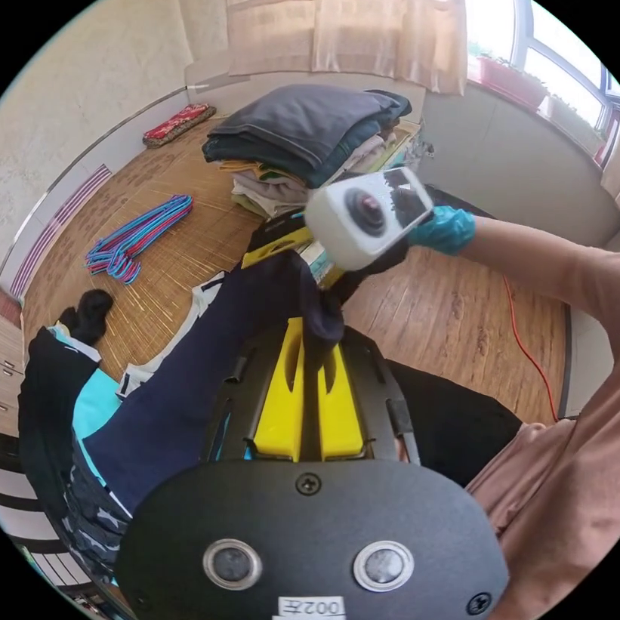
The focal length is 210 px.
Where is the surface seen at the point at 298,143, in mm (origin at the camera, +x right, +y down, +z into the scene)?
(-24, -314, 331)

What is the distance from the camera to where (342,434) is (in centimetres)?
6.2

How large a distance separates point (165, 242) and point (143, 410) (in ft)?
1.71

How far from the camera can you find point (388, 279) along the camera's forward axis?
1147 millimetres

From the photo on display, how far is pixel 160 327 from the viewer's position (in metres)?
0.44

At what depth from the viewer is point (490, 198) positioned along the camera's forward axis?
1.12 meters

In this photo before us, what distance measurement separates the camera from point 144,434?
0.980 ft

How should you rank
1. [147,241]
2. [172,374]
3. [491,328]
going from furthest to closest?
[491,328], [147,241], [172,374]

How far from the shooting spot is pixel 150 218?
1.926 feet

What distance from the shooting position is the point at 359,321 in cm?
105.6

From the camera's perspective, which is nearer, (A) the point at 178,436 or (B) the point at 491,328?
(A) the point at 178,436

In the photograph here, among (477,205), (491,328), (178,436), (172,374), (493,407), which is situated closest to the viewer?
(493,407)

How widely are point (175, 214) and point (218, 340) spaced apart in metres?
0.52

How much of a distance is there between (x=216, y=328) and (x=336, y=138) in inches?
17.30

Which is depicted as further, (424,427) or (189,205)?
(189,205)

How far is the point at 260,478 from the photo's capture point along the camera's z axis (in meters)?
0.04

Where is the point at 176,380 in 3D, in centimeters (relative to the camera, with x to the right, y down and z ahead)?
(-27.0, 14.0, 36.5)

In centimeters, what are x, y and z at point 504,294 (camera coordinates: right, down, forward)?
(131.6, -12.0, 106.8)

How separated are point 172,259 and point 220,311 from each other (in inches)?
11.89

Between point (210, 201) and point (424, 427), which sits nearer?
point (424, 427)

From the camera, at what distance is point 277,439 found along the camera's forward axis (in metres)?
0.06

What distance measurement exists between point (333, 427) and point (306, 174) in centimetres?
40.8

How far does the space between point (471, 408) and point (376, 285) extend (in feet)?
3.09
